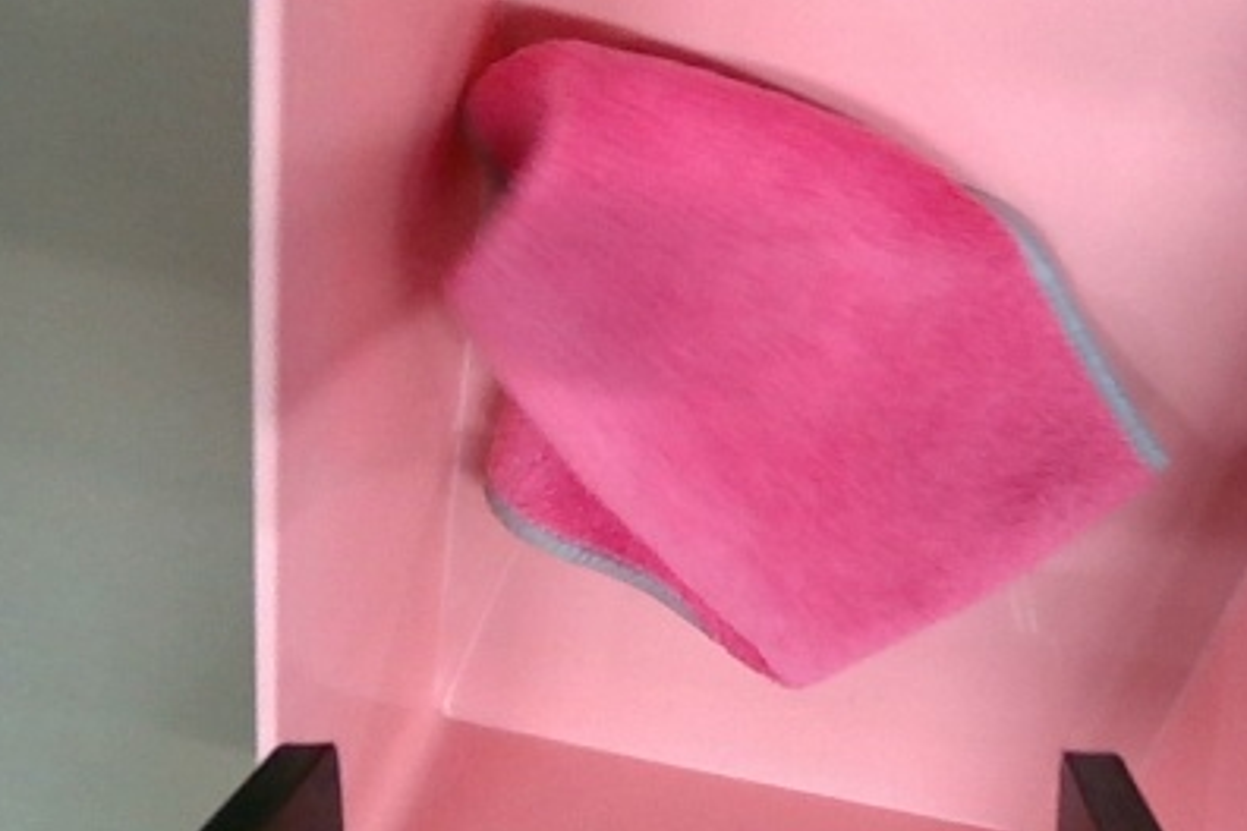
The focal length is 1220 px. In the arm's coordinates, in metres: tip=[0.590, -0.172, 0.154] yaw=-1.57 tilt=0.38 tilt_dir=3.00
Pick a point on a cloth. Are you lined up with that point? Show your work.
Cloth: at (785, 379)
Going straight down, the gripper lands at: (769, 335)
Gap right in the image ~ 0.003 m
Gap up in the image ~ -0.011 m
Image right, in the arm's axes = (cos(yaw), sin(yaw)) = (cos(-1.57), sin(-1.57)) = (0.001, -1.000)
Image up, in the arm's axes = (-sin(yaw), cos(yaw)) = (1.000, 0.001)
Move = gap right * image right + gap up * image up = 0.003 * (0.001, -1.000) + (-0.011) * (1.000, 0.001) = (-0.011, -0.003) m
New position = tip + move = (0.590, -0.172) + (-0.011, -0.003) = (0.579, -0.175) m
Distance to move = sqrt((-0.011)**2 + (-0.003)**2) = 0.011 m
Lined up (within 0.02 m)? 0.011 < 0.02, so yes
